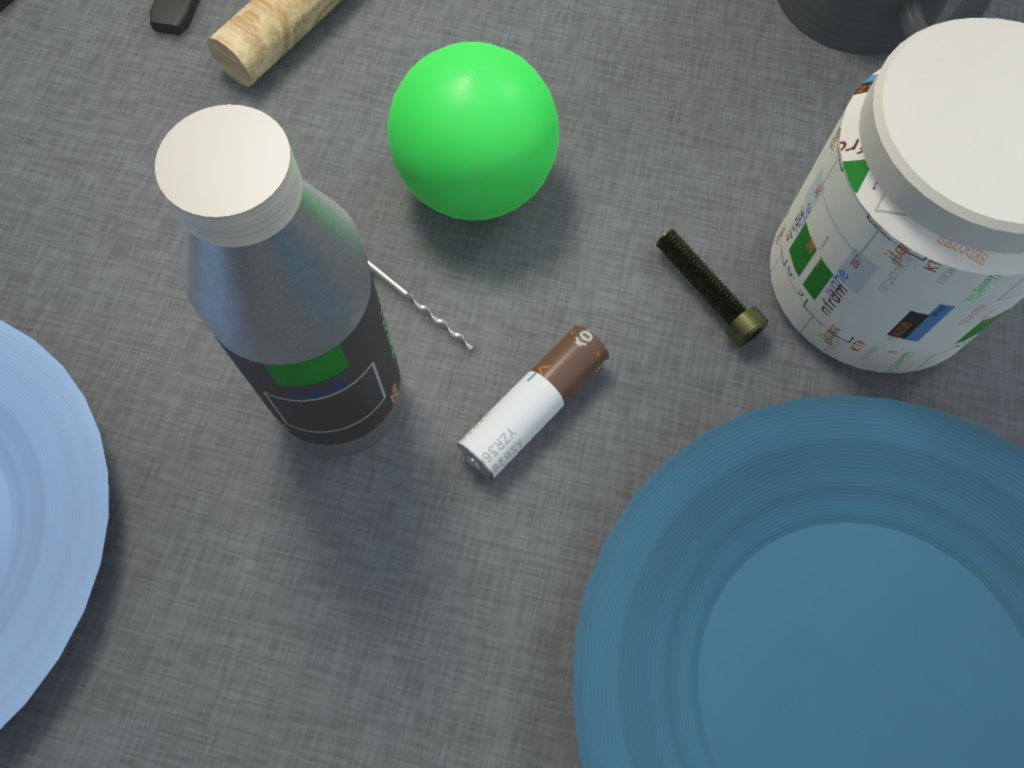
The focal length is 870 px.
(1) What distance is the ball at (473,131) from the camera at?
Solution: The camera is 12.1in from the ball at (473,131).
(2) Depth comparison between the bottle at (281,280) and point (69,608): which is farther?
Solution: I'd go with point (69,608).
(3) what depth is the battery at (533,401) at
Solution: The battery at (533,401) sits about 12.4in away.
